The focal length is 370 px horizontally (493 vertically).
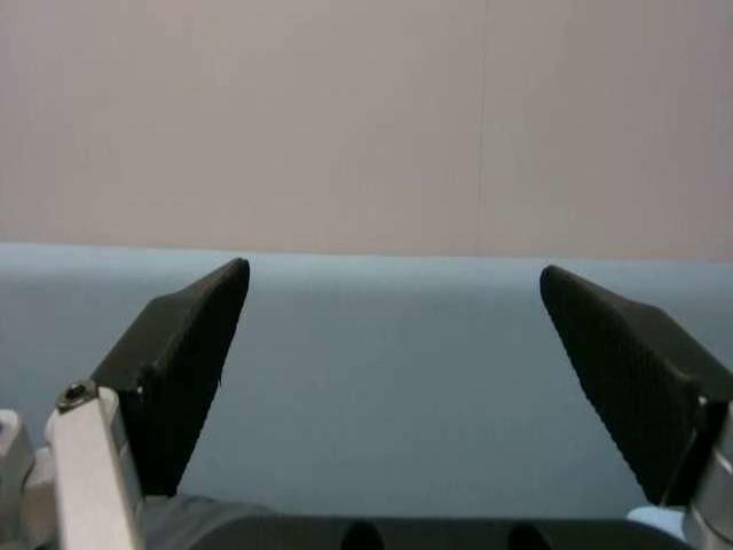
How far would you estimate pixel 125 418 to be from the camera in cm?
7.4

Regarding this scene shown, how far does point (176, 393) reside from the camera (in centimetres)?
8.4

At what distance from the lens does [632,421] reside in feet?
0.288

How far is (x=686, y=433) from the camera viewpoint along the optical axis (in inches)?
2.92
